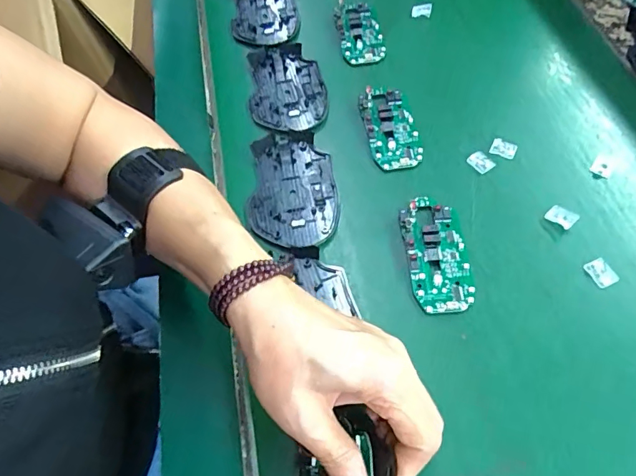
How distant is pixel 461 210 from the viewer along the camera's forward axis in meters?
0.367

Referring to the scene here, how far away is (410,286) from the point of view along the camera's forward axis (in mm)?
338

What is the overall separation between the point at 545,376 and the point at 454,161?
0.189 m

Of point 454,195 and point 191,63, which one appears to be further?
point 191,63

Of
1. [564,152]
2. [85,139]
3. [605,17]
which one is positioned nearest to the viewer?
[85,139]

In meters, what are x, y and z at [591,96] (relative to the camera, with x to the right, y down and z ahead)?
(0.252, -0.130, 0.411)

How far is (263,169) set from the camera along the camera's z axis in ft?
1.298

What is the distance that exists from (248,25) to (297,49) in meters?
0.068

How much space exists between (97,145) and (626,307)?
376 mm

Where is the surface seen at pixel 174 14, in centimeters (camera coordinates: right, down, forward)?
(-15.8, -24.6, 50.3)

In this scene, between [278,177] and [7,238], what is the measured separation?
0.717ft

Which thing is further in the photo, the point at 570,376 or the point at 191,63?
the point at 191,63

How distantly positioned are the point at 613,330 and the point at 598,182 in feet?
0.419

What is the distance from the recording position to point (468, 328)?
1.067ft

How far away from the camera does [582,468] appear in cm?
27.2

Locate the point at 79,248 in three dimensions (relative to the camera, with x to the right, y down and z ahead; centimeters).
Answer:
(-13.2, 0.6, 25.5)

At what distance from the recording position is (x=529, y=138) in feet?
1.310

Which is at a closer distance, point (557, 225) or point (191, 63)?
point (557, 225)

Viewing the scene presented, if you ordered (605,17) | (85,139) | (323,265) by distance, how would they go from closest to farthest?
(85,139), (323,265), (605,17)

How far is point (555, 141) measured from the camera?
1.290 ft

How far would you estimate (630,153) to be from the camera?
1.244ft

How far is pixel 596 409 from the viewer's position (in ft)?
0.952

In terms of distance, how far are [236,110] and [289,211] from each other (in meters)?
0.125
